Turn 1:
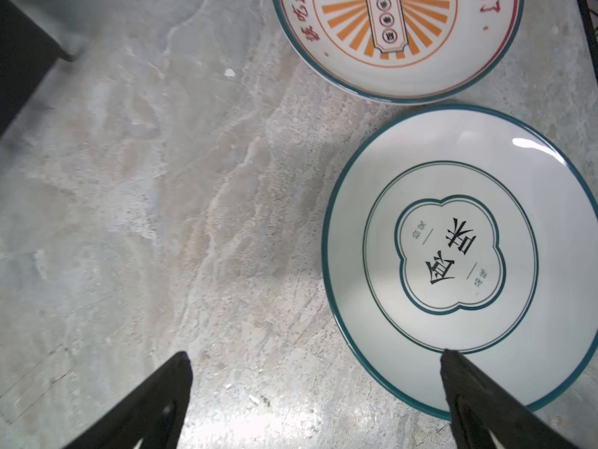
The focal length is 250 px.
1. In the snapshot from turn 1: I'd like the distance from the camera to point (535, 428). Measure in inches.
About 1.9 in.
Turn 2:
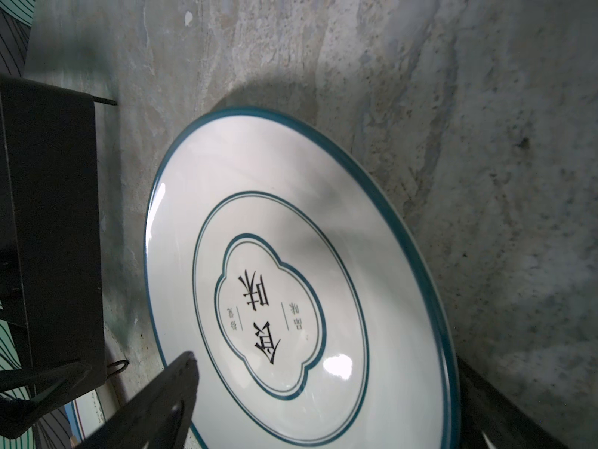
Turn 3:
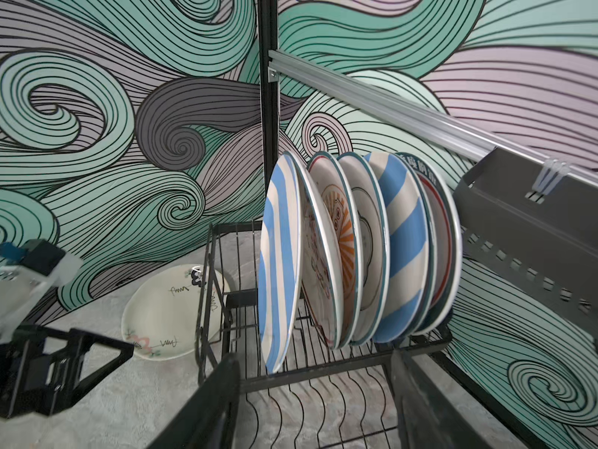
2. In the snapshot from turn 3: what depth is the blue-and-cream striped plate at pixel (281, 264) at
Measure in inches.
9.1 in or so.
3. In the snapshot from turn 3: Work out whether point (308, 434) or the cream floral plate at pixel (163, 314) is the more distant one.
The cream floral plate at pixel (163, 314) is further away.
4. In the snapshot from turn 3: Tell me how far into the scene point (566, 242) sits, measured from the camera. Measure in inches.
Close to 7.1 in.
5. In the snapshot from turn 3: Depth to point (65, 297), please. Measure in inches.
Maybe 22.5 in.
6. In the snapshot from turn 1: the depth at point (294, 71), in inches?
Point (294, 71) sits about 8.2 in away.
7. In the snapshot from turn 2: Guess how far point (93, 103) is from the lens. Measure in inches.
8.4 in, roughly.
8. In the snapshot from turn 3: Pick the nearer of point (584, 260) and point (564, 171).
I'd say point (584, 260).
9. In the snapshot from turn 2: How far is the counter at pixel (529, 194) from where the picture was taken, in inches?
Depth: 2.8 in.
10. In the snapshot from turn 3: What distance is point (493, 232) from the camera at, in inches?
That's 8.6 in.
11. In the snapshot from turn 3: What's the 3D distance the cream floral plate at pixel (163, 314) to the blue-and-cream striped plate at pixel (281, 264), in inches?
~16.6 in
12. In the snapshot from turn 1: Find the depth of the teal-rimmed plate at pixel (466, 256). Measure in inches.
Estimated at 7.1 in.
